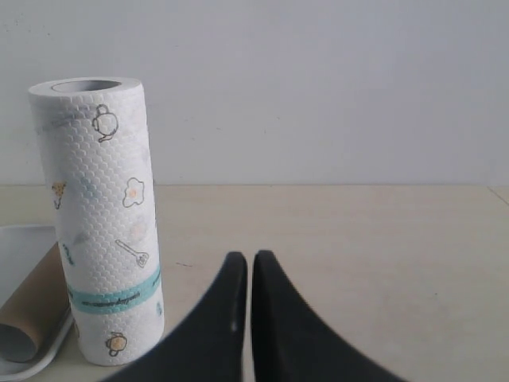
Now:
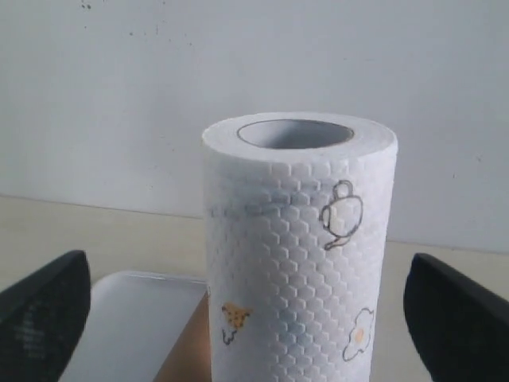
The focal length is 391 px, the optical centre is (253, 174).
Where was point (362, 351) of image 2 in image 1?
[137, 203]
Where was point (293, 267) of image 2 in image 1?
[83, 153]
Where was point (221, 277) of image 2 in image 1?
[48, 168]
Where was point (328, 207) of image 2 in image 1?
[96, 119]
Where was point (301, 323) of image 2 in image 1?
[93, 184]
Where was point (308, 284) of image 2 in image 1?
[93, 162]
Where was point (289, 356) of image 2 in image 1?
[90, 205]
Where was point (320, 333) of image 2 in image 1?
[105, 190]
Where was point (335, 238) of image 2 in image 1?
[103, 136]
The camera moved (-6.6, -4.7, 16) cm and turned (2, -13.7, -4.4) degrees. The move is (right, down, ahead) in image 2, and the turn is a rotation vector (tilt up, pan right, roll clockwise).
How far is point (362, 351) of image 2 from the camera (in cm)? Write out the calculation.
Same point in image 1: (137, 203)
Lens distortion: small
Without the rotation = (137, 203) rotated by (-2, 13.7, 4.4) degrees = (231, 210)
Parallax in y = 210 - 351 = -141 px
Pixels from centre = 210 - 174 = 36 px
Depth = (focal length * move down - pixels from centre * move ahead) / parallax = (391 * (-4.7) - 36 * 16) / (-141) = (-1837.7 - 576) / (-141) = -2413.7 / (-141) = 17.1 cm
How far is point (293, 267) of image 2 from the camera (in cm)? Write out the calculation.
Same point in image 1: (83, 153)
Lens distortion: small
Without the rotation = (83, 153) rotated by (-2, 13.7, 4.4) degrees = (187, 159)
Parallax in y = 159 - 267 = -108 px
Pixels from centre = 159 - 174 = -15 px
Depth = (focal length * move down - pixels from centre * move ahead) / parallax = (391 * (-4.7) - (-15) * 16) / (-108) = (-1837.7 - (-240)) / (-108) = -1597.7 / (-108) = 14.8 cm
